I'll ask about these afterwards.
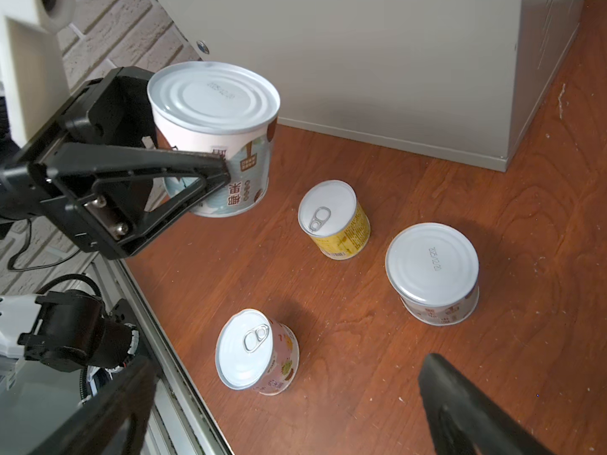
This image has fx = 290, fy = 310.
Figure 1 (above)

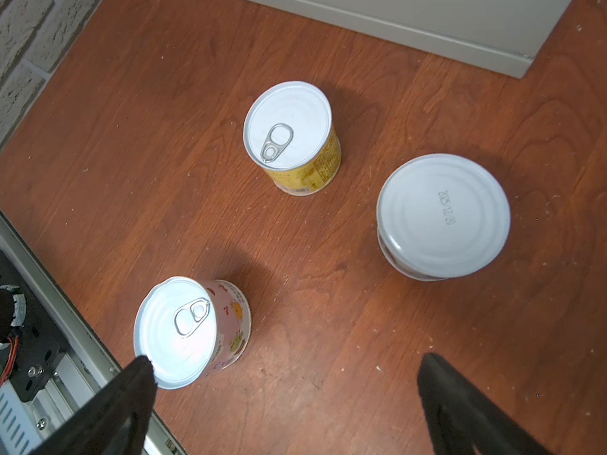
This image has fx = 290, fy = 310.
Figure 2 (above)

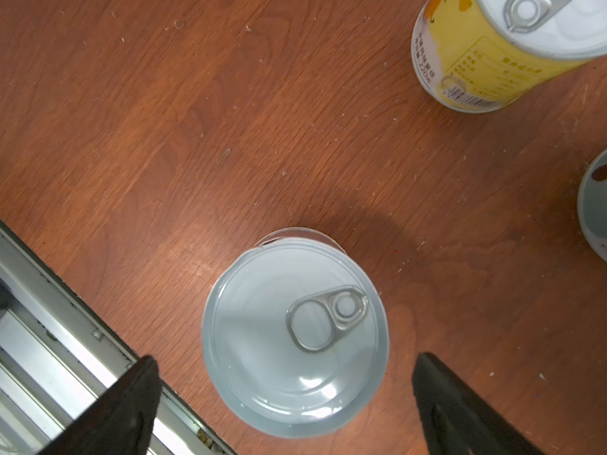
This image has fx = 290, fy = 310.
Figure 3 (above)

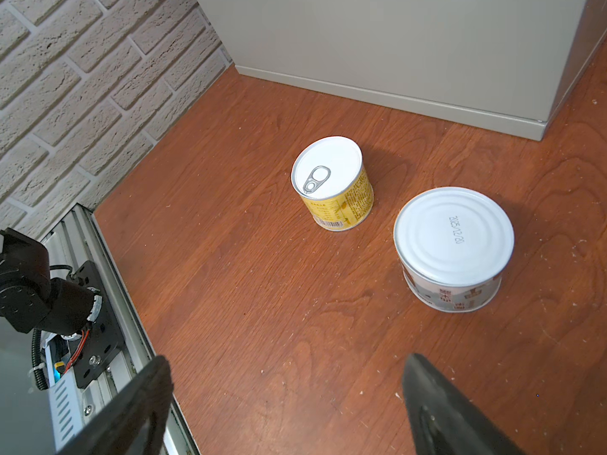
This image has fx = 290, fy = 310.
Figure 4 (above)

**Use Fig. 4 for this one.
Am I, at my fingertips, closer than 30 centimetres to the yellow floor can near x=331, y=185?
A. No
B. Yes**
B

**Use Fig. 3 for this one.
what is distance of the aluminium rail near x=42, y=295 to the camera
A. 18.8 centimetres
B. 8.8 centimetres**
A

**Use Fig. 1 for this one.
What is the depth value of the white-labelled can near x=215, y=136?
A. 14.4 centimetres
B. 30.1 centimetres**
A

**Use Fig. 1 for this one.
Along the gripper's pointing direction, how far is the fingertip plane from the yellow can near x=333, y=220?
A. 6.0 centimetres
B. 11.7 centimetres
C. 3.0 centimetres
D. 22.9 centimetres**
D

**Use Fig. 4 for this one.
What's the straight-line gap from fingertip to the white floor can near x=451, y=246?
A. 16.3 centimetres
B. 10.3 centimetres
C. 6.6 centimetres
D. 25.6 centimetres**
A

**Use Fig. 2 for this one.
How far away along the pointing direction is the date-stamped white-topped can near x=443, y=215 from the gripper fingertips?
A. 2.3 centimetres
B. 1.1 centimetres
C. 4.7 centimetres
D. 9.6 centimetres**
D

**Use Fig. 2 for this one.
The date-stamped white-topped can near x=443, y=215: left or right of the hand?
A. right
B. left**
A

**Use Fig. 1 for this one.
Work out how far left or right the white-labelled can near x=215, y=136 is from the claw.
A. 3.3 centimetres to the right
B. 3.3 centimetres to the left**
B

